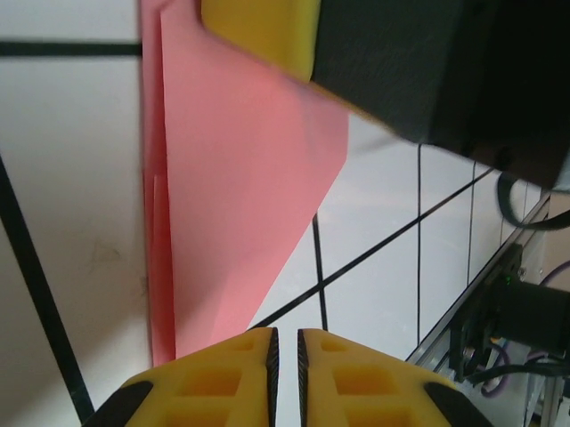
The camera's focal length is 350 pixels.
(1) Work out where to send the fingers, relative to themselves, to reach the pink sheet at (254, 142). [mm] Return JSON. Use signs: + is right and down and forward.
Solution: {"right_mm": -12, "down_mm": -40, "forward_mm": 53}
